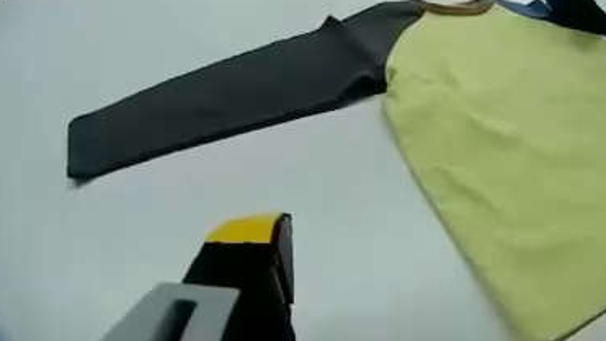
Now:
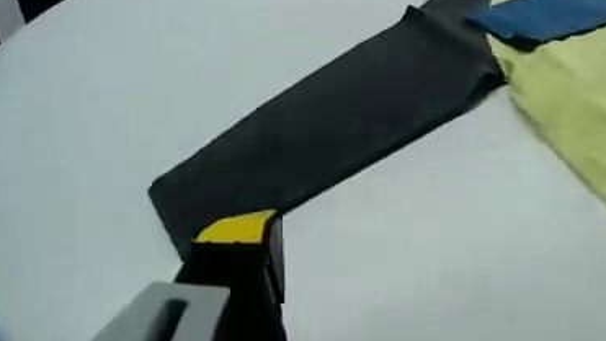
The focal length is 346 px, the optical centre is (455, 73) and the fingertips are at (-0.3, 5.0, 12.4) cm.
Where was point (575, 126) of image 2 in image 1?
[440, 138]
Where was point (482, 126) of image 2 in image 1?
[344, 123]
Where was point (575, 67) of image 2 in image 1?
[468, 84]
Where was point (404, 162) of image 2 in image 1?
[261, 142]
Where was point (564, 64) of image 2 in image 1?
[456, 80]
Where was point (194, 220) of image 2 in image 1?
[94, 159]
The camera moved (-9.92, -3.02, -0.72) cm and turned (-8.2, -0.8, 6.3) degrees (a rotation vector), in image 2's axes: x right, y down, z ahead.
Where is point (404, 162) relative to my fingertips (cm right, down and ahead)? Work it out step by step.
Same point in image 1: (261, 142)
Lens distortion: too large to triangulate
Depth by eye: about 22.9 cm
Right of the camera: about -3.5 cm
Down from the camera: about 6.1 cm
From the fingertips = (right, down, depth) - fingertips = (-3.5, 6.1, 22.9) - (-0.3, 5.0, 12.4) = (-3.2, 1.1, 10.5) cm
Would the fingertips close on that exact spot? no
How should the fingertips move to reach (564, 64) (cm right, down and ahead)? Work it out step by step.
Same point in image 1: (456, 80)
Lens distortion: small
Corrected for the turn = (456, 80) rotated by (8.2, 0.8, -6.3) degrees = (459, 30)
Parallax in x = 459 - 564 = -105 px
Pixels from centre = 459 - 455 = 4 px
Depth = (focal length * move right - pixels from centre * move ahead) / parallax = (346 * (-9.92) - 4 * (-0.72)) / (-105) = (-3432.32 - (-2.88)) / (-105) = -3429.44 / (-105) = 32.7 cm
Right of the camera: about 10.7 cm
Down from the camera: about -0.9 cm
From the fingertips = (right, down, depth) - fingertips = (10.7, -0.9, 32.7) - (-0.3, 5.0, 12.4) = (11.0, -5.9, 20.3) cm
Would the fingertips close on that exact spot? no
